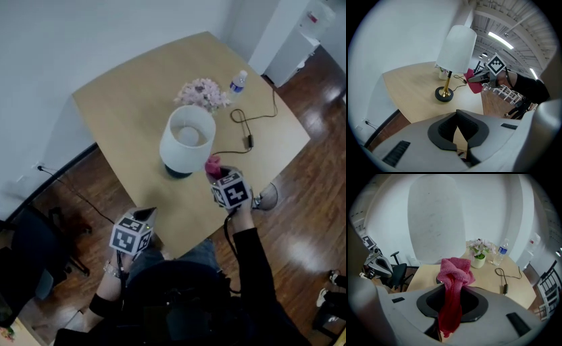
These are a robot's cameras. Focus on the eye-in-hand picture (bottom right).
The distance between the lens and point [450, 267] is 87 mm.
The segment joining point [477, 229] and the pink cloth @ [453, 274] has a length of 862 mm.
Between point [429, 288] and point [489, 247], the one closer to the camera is point [429, 288].
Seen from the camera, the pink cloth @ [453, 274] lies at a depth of 86 mm.
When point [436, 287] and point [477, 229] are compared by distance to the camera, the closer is point [436, 287].
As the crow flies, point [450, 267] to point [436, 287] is 44 mm.
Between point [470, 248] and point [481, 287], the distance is 244 mm.
